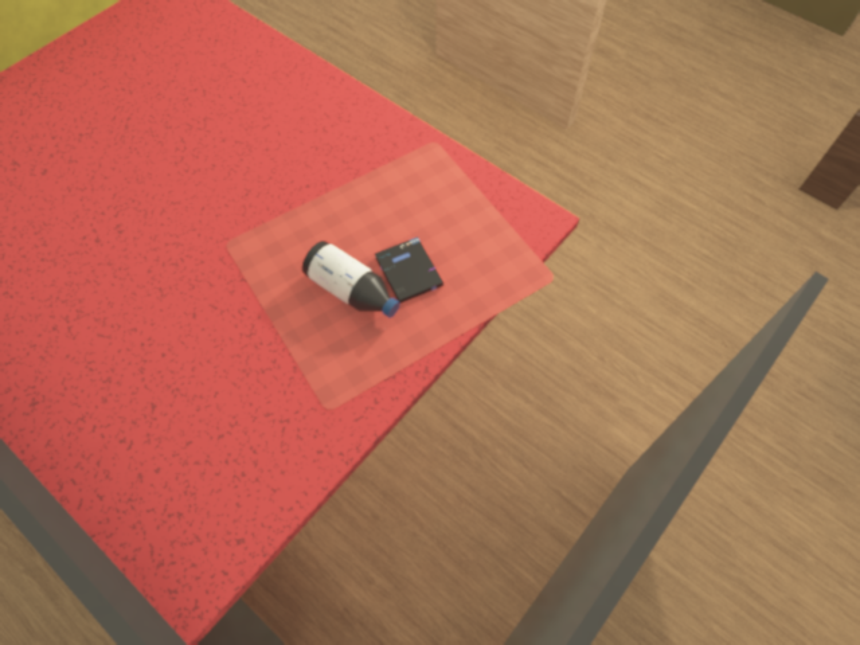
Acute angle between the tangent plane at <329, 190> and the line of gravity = 86 deg
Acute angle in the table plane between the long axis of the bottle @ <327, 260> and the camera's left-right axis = 37 deg
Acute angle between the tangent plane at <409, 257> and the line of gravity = 90 deg
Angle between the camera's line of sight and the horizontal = 61 deg
